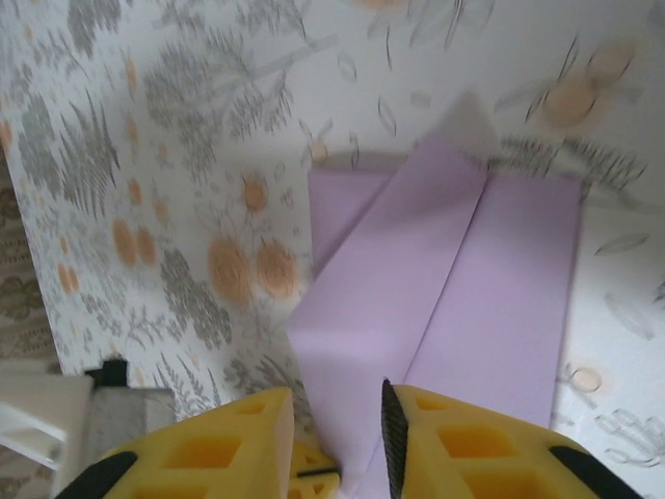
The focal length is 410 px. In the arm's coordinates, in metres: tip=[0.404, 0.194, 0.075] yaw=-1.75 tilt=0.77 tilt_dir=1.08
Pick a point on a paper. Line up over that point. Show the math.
Paper: at (457, 291)
Going straight down, the gripper lands at: (460, 322)
Offset right in the picture ~ -0.002 m
Offset up in the picture ~ 0.011 m
Picture right, in the arm's axes = (cos(yaw), sin(yaw)) = (cos(-1.75), sin(-1.75)) = (-0.178, -0.984)
Picture up, in the arm's axes = (-sin(yaw), cos(yaw)) = (0.984, -0.178)
Move = offset right * picture right + offset up * picture up = -0.002 * (-0.178, -0.984) + 0.011 * (0.984, -0.178) = (0.011, 0.000) m
Goal = tip + move = (0.404, 0.194) + (0.011, 0.000) = (0.415, 0.194) m
Length of the move = sqrt(0.011**2 + 0.000**2) = 0.011 m
Lined up before the move (within 0.02 m)? 0.011 < 0.02, so yes
